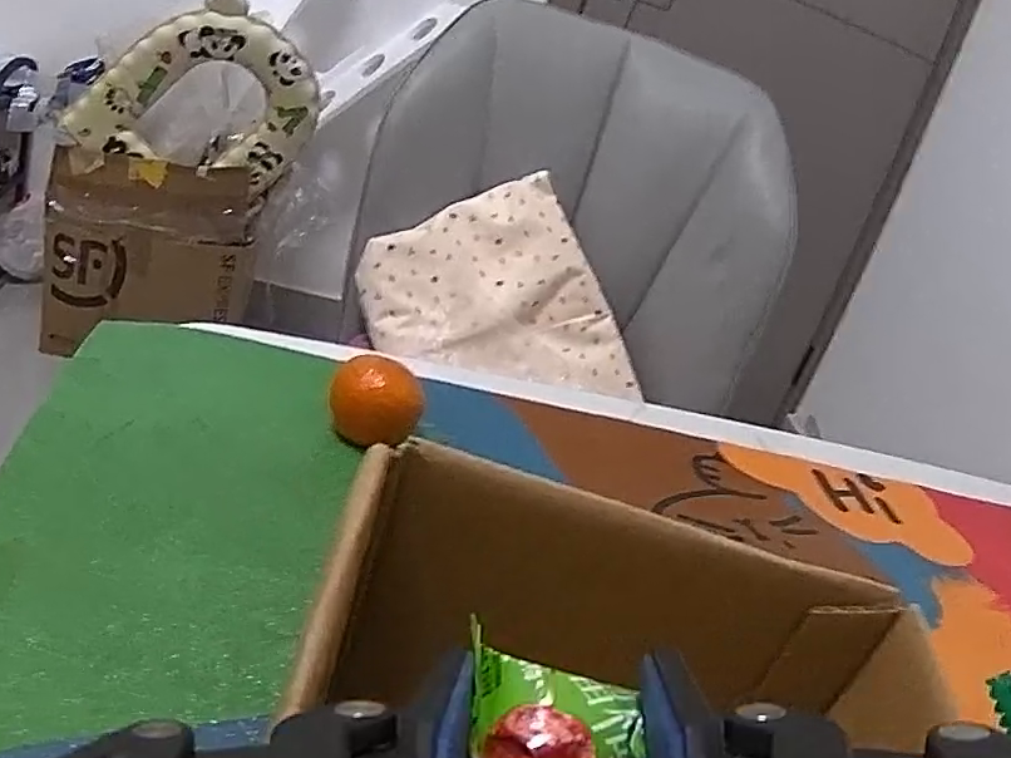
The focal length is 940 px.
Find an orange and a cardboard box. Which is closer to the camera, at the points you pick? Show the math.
Orange: pixel (379, 399), depth ≈ 40.2 cm
Cardboard box: pixel (148, 241), depth ≈ 149.0 cm
Compare the depths: 40.2 < 149.0
Closer to the camera: orange
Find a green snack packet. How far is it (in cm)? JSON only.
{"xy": [560, 746], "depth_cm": 13.0}
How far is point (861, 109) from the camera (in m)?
1.861
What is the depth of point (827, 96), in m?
1.841
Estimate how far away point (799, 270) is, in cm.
205.3
